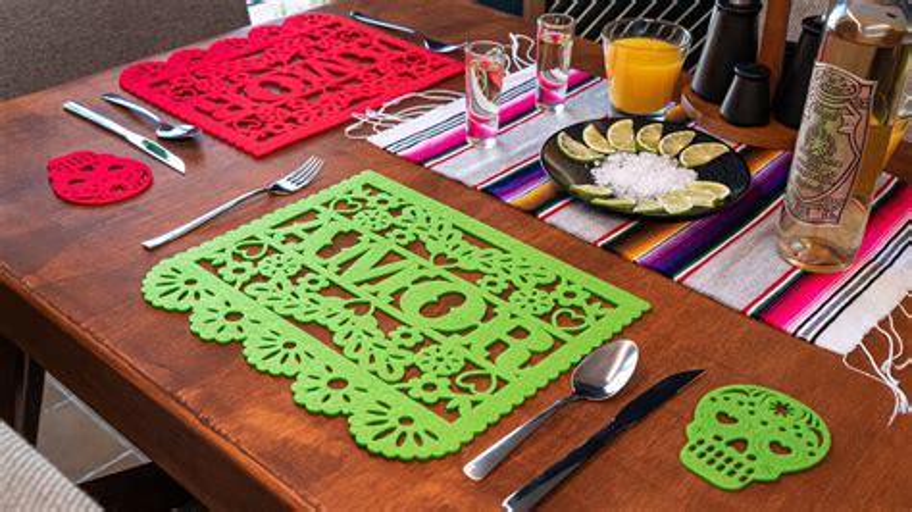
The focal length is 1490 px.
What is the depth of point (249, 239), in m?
1.358
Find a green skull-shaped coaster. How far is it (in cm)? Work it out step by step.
Pixel: (751, 437)
Opposite edges: (687, 441), (828, 432)
Size in pixels = sqrt((828 - 687)^2 + (441 - 432)^2) = 141 px
Real size: about 11.0 cm
Distance from the camera = focal length * real size / size in pixels = 1490 * 11.0 / 141 = 116.2 cm
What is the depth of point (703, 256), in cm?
135.4
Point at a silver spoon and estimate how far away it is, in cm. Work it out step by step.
Pixel: (585, 387)
Opposite edges: (466, 474), (635, 347)
Size in pixels = sqrt((635 - 466)^2 + (474 - 347)^2) = 211 px
Real size: about 17.1 cm
Distance from the camera = focal length * real size / size in pixels = 1490 * 17.1 / 211 = 120.8 cm
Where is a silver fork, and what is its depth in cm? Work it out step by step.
Pixel: (272, 189)
Opposite edges: (145, 247), (322, 166)
Size in pixels = sqrt((322 - 145)^2 + (247 - 166)^2) = 195 px
Real size: about 19.0 cm
Distance from the camera = focal length * real size / size in pixels = 1490 * 19.0 / 195 = 145.2 cm
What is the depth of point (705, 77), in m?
1.602
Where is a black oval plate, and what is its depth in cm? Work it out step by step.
Pixel: (707, 172)
Opposite edges: (539, 156), (749, 179)
Size in pixels = sqrt((749 - 539)^2 + (179 - 156)^2) = 211 px
Real size: about 20.8 cm
Distance from the camera = focal length * real size / size in pixels = 1490 * 20.8 / 211 = 146.9 cm
